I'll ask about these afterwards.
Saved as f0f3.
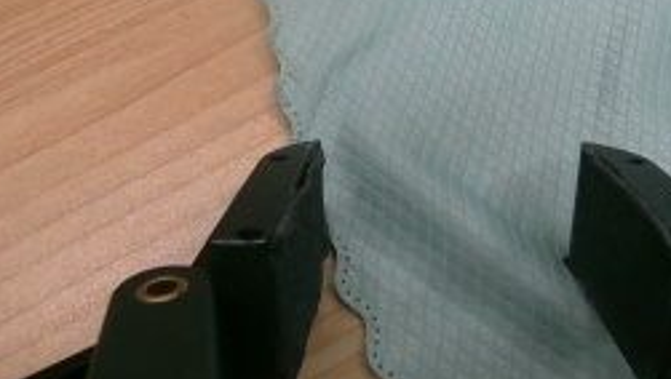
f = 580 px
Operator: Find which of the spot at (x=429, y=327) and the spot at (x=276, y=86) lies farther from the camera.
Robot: the spot at (x=276, y=86)
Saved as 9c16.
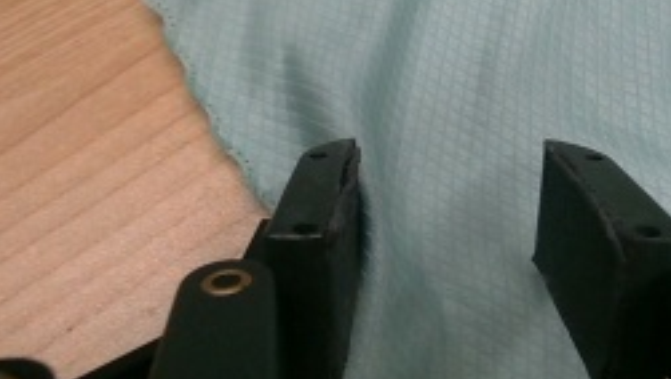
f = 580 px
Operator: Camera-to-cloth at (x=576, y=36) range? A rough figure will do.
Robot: The depth is 13 centimeters.
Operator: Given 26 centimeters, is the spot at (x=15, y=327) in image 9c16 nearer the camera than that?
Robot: Yes.
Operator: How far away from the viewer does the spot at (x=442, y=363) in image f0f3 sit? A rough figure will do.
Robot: The spot at (x=442, y=363) in image f0f3 sits about 10 centimeters away.
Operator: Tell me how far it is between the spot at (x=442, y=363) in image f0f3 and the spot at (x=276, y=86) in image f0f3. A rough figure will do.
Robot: That's roughly 7 centimeters.
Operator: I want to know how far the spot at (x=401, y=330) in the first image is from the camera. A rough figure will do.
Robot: I'd say 11 centimeters.
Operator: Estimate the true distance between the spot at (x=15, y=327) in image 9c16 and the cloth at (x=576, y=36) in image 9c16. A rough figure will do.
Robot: Best guess: 13 centimeters.
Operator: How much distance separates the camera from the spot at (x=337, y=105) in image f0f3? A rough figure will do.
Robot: Around 12 centimeters.
